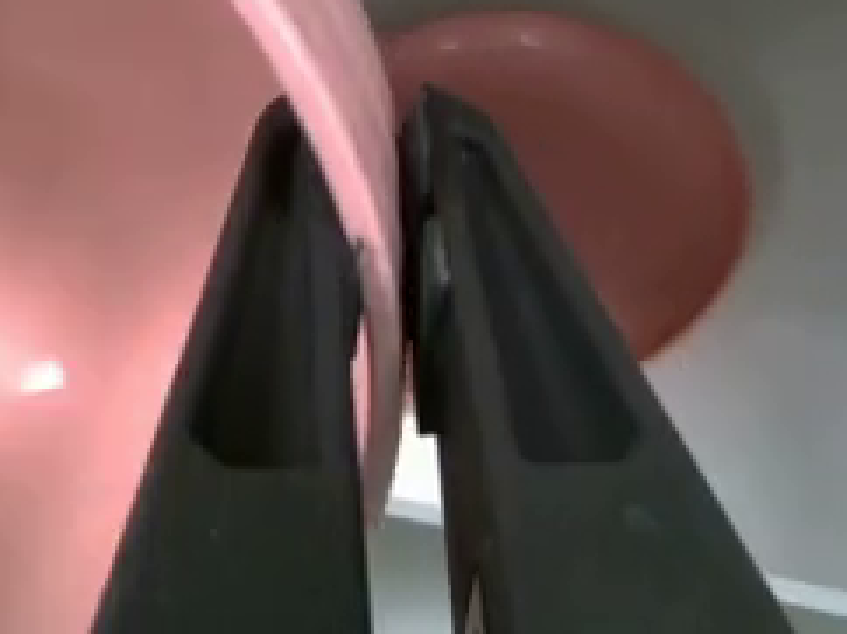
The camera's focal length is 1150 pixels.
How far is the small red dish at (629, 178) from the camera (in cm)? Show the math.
True size: about 13.0 cm
Endpoints: (473, 14), (727, 280)
Apparent size = sqrt((727 - 473)^2 + (280 - 14)^2) = 368 px
Depth = focal length * true size / apparent size = 1150 * 13.0 / 368 = 40.6 cm
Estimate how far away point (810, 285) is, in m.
0.35
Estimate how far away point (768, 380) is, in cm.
33.7
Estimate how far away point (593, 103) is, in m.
0.39
